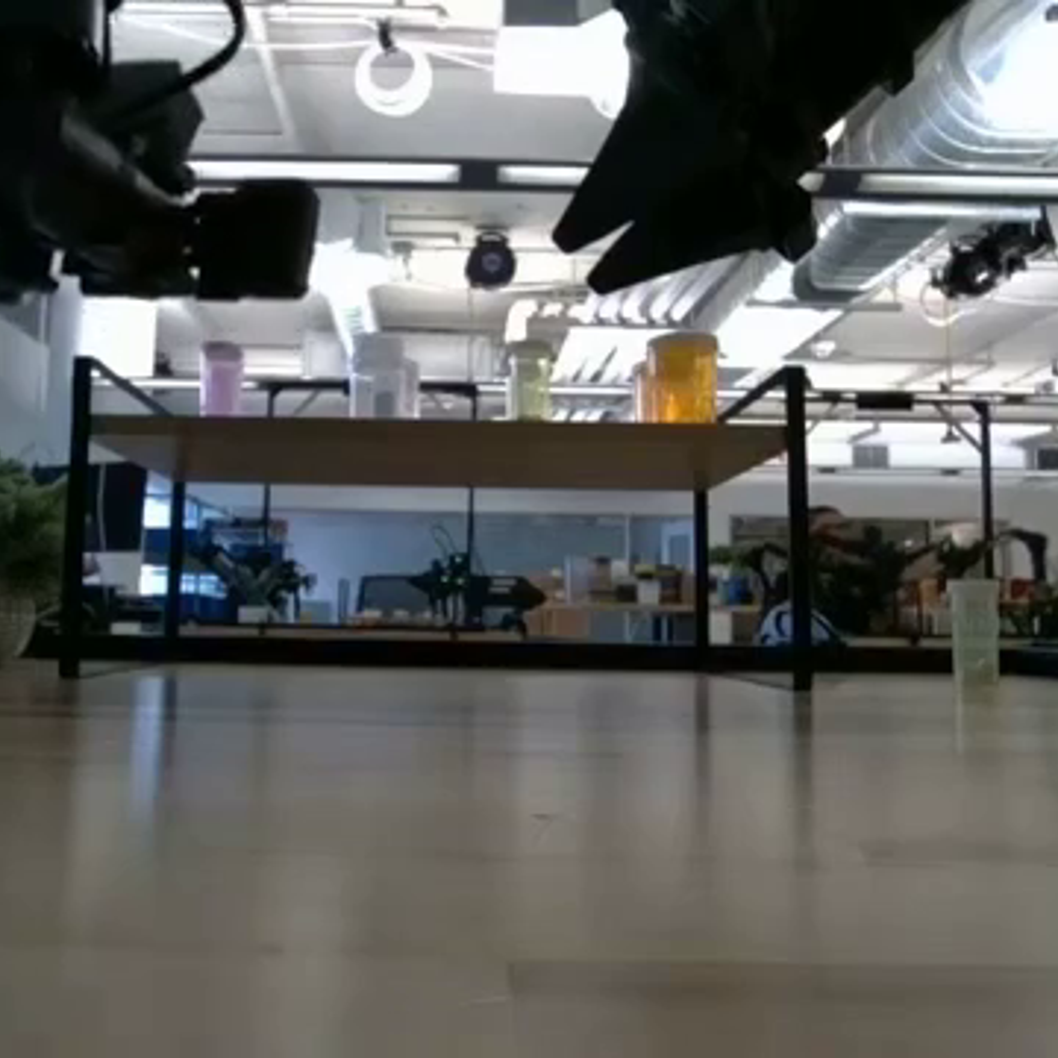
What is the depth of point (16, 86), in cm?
40.7
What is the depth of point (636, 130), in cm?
37.2
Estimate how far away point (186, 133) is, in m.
0.508
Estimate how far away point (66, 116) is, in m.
0.410
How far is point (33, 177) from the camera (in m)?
0.401
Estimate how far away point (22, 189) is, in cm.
39.5
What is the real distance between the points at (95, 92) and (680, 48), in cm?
31.2
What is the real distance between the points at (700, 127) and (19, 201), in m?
0.272
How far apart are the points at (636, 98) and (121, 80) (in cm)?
28.3
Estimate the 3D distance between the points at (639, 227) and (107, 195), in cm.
24.4
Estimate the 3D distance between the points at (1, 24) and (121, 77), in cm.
10.0
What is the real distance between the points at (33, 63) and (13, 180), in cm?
5.8
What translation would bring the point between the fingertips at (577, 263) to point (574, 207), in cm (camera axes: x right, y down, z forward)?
-0.5, -1.5, -2.6
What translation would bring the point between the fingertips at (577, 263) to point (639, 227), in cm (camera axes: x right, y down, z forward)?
3.0, -2.0, 1.4
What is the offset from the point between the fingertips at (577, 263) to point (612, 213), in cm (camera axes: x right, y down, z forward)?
0.8, -1.0, -3.6
